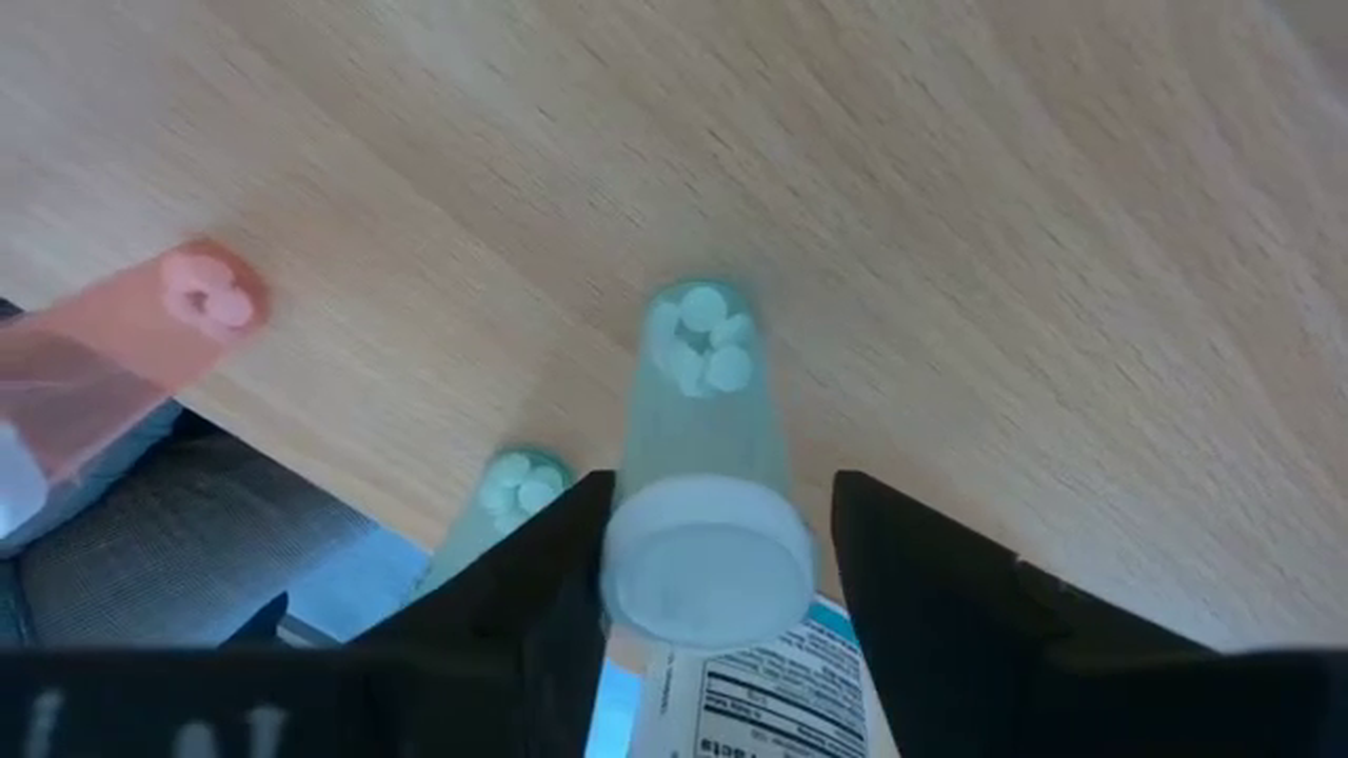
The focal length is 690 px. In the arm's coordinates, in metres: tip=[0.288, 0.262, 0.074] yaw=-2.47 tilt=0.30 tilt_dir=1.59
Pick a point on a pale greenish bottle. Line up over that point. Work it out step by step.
Pale greenish bottle: pixel (702, 451)
Spot straight below the gripper: (740, 493)
Offset right in the picture ≈ -0.004 m
Offset up in the picture ≈ 0.020 m
Picture right, in the arm's axes = (cos(yaw), sin(yaw)) = (cos(-2.47), sin(-2.47)) = (-0.783, -0.622)
Picture up, in the arm's axes = (-sin(yaw), cos(yaw)) = (0.622, -0.783)
Move = offset right * picture right + offset up * picture up = -0.004 * (-0.783, -0.622) + 0.020 * (0.622, -0.783) = (0.016, -0.013) m
Target = tip + move = (0.288, 0.262) + (0.016, -0.013) = (0.304, 0.249) m
Distance to move = sqrt(0.016^2 + (-0.013)^2) = 0.021 m
Already lined up (within 0.02 m)? 0.021 >= 0.02, so no
